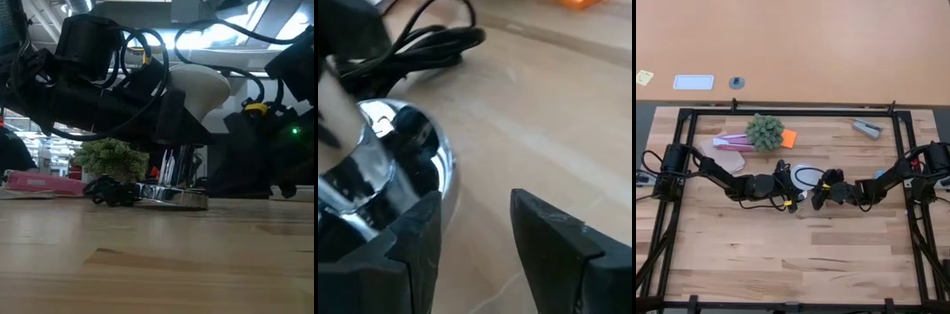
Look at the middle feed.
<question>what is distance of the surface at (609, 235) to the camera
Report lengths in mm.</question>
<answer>114mm.</answer>
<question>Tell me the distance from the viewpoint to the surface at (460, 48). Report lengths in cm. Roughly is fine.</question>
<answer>20cm.</answer>
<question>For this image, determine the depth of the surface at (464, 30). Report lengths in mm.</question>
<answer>195mm.</answer>
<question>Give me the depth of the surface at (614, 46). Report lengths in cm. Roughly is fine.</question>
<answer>18cm.</answer>
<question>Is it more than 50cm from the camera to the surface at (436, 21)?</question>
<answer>No.</answer>
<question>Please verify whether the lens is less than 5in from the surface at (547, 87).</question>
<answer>No.</answer>
